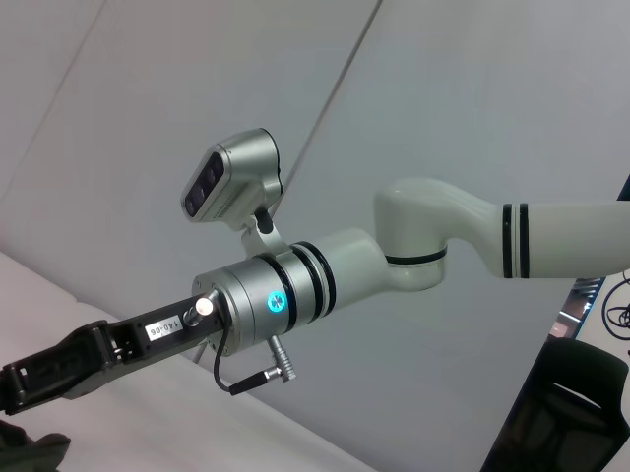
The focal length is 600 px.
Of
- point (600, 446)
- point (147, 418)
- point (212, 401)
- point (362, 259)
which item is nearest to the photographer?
point (362, 259)

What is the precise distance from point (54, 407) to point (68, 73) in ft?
1.97

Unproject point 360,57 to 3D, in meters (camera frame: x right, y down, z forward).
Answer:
(0.074, -0.259, 0.852)

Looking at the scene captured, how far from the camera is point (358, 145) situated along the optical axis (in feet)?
2.75

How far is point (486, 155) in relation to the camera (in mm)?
817

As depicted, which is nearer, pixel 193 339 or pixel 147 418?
pixel 193 339

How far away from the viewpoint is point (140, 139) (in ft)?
2.93

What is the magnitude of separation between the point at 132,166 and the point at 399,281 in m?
0.53

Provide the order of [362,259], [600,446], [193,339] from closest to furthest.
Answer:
[193,339], [362,259], [600,446]

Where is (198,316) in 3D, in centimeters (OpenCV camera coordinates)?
(-7.7, 5.4, 42.1)

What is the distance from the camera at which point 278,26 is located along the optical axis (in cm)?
87.5

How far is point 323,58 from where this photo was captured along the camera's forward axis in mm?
859

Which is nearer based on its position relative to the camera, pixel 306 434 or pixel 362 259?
pixel 362 259

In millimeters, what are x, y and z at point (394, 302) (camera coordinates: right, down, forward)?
(117, 85, 818)

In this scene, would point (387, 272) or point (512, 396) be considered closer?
point (387, 272)

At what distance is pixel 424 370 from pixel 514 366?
11.6 cm

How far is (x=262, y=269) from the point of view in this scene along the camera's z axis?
0.45m

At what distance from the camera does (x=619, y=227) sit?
469mm

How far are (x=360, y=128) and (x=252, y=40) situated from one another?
20.8cm

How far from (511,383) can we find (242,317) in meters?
0.50

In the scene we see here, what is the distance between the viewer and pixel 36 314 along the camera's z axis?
70.5 centimetres

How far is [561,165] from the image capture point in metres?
0.81

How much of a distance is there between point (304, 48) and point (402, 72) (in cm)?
14.4
